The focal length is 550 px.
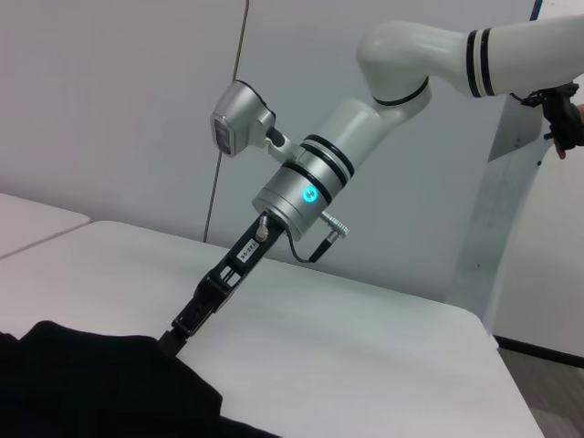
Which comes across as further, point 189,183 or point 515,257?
point 515,257

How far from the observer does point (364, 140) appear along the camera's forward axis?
0.501 meters

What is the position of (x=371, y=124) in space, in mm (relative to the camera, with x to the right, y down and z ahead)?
(78, -88, 505)

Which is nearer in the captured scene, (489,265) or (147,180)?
(147,180)

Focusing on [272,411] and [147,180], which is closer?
[272,411]

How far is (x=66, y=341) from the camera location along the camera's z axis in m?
0.456

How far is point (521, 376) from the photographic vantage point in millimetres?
2110

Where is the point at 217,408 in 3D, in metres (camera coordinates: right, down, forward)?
(-0.050, 0.136, 0.407)

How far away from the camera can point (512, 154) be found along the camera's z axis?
1902 mm

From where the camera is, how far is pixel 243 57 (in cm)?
79.6

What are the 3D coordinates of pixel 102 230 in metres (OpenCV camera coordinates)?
(-0.259, 0.012, 0.791)

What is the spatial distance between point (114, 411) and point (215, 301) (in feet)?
0.394

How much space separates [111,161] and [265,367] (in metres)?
0.474

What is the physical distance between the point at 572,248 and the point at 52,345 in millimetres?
2010

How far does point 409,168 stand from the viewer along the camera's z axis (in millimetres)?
807

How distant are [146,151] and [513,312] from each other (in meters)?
1.732

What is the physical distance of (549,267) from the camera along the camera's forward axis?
2.060 m

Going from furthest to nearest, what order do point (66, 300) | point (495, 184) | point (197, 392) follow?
point (495, 184) → point (66, 300) → point (197, 392)

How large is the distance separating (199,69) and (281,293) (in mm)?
348

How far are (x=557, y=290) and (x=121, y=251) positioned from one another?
184.2 cm

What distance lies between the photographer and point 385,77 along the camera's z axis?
501 millimetres

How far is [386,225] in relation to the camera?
82.4cm

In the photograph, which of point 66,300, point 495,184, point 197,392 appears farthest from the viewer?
point 495,184
